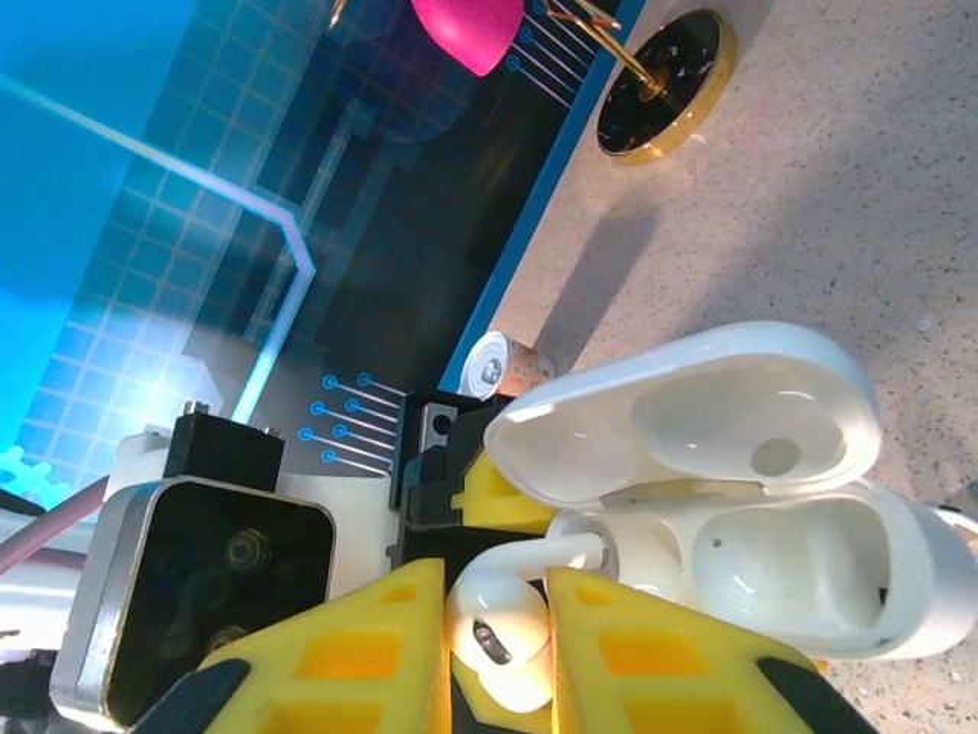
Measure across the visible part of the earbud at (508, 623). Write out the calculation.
True size ≈ 2.4 cm
Edges: (484, 686), (541, 538)
Size in pixels = √((541 − 484)² + (686 − 538)²) = 159 px
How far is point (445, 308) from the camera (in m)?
0.781
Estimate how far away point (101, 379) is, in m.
0.634
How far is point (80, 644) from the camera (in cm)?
11.0
